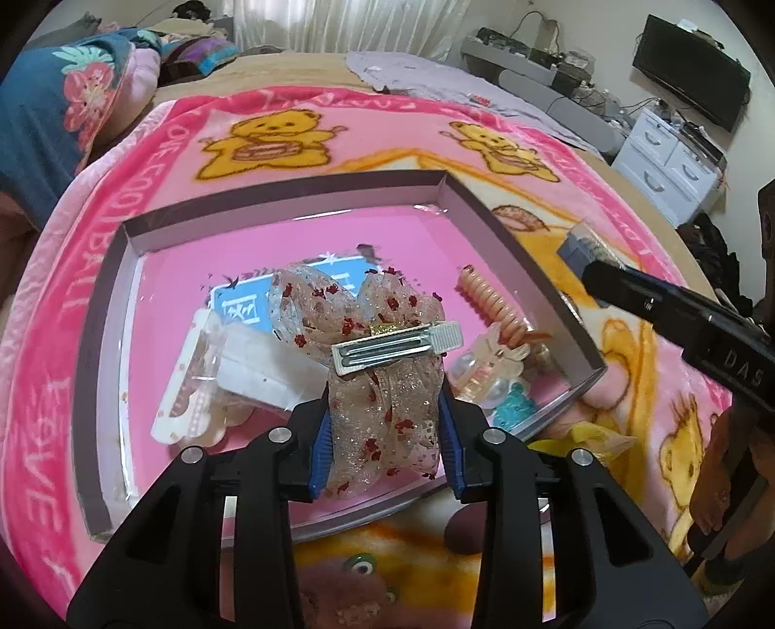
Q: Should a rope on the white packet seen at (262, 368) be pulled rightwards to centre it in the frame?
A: yes
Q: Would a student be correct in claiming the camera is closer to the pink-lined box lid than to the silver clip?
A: no
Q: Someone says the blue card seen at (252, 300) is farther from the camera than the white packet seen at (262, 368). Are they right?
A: yes
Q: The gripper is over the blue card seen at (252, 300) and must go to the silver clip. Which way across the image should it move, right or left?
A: right
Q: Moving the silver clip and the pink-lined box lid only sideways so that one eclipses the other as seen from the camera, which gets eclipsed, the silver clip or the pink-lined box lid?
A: the pink-lined box lid
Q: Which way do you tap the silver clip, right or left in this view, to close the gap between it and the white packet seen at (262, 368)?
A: left
